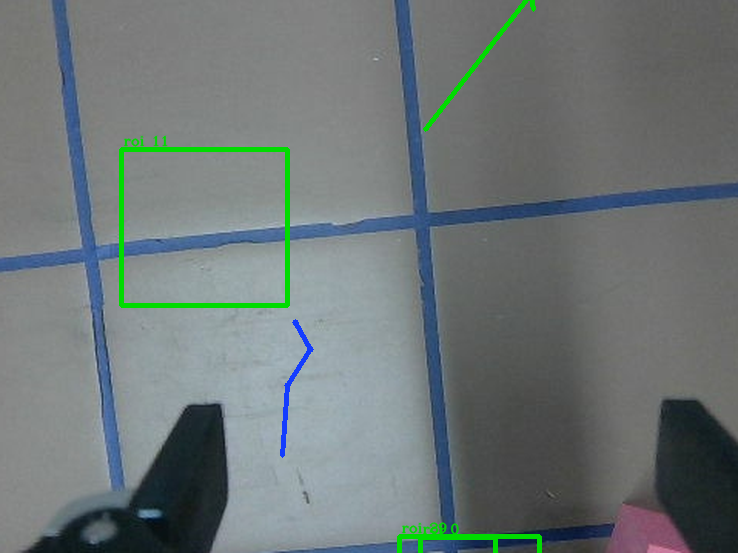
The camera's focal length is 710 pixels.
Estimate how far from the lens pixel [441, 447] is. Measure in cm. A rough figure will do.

51

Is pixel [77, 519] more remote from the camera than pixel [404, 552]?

no

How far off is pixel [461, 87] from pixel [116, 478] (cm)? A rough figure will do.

37

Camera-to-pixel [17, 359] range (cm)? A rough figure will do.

52

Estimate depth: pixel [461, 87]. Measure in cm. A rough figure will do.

50

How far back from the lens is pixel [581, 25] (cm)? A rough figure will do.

49

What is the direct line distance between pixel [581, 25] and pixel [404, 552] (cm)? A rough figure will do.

39

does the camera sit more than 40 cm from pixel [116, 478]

yes

